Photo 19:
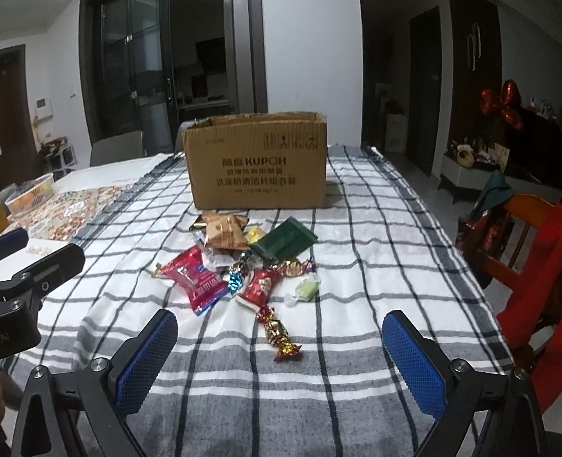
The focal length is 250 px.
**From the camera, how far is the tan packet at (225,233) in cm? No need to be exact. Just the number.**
32

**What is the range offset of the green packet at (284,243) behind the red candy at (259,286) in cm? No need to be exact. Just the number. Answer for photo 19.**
7

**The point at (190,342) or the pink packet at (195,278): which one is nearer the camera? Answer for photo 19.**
point at (190,342)

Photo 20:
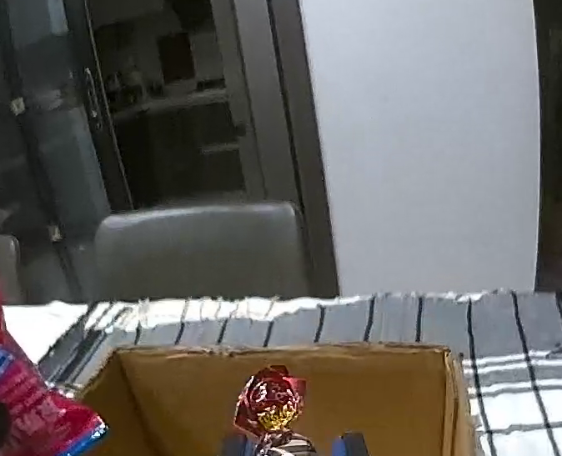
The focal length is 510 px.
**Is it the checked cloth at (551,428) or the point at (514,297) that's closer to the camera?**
checked cloth at (551,428)

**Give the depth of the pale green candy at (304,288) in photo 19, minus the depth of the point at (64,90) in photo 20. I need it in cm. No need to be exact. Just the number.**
-134

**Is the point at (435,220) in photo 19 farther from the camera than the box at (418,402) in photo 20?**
Yes

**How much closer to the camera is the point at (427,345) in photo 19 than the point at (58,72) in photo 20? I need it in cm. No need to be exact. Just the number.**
151

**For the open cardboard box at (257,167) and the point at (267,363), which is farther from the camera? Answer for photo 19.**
open cardboard box at (257,167)

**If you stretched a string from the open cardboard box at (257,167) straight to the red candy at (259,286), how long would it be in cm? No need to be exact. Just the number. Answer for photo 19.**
21

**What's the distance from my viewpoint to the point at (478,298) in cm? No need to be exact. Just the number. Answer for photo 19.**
23

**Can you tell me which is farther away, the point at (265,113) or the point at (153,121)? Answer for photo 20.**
point at (153,121)

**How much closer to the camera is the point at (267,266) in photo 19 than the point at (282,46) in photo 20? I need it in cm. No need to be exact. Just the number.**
102

